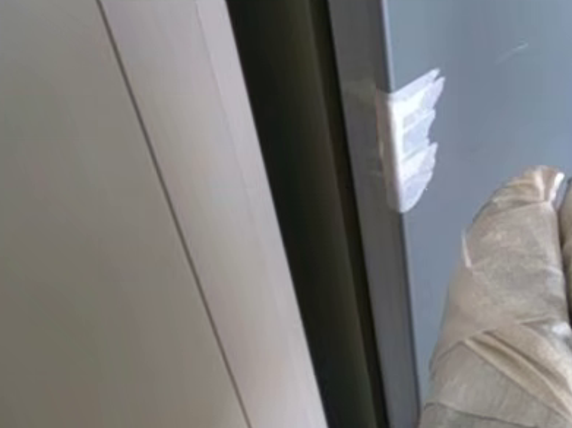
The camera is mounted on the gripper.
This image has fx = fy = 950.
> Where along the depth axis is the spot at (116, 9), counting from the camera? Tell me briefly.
Approximately 49 cm.
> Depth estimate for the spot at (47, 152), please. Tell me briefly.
Close to 51 cm.
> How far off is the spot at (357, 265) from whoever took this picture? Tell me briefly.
Roughly 71 cm.
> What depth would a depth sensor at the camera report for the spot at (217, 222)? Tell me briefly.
About 63 cm.
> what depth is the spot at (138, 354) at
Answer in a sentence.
I'd estimate 64 cm.
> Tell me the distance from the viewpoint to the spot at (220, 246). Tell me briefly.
About 64 cm.
